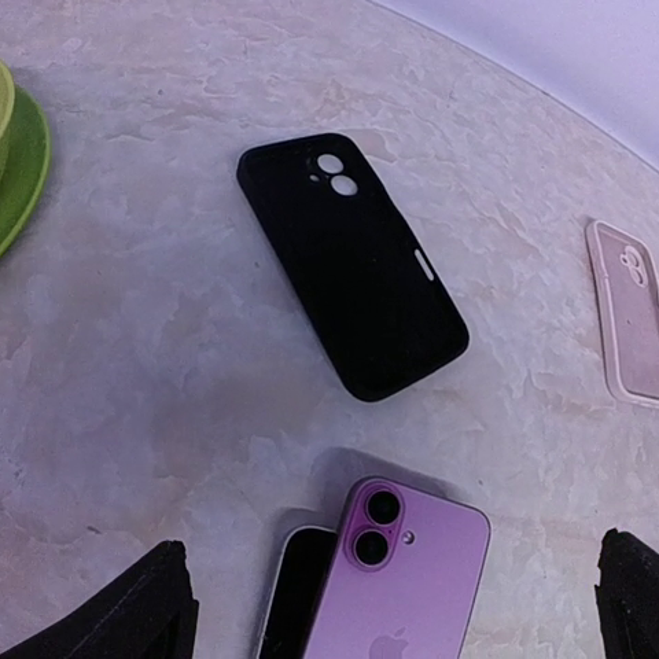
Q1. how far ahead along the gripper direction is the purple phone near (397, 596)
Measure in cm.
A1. Roughly 5 cm ahead of the tips.

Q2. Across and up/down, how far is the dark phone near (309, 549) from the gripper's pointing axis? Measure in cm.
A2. It's 3 cm left and 7 cm down in the gripper's frame.

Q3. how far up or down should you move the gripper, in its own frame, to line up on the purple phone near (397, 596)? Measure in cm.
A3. Go 9 cm down.

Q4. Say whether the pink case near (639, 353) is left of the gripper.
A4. No.

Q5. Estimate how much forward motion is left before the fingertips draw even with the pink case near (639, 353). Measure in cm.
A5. 23 cm.

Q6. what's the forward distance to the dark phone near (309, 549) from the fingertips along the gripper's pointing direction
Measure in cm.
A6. About 6 cm.

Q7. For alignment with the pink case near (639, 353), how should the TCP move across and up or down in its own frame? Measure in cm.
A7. In the gripper's own frame, pointing the fingers straight at the pink case near (639, 353) calls for a shift of 19 cm right and 7 cm down.

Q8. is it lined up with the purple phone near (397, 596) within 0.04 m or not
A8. No.

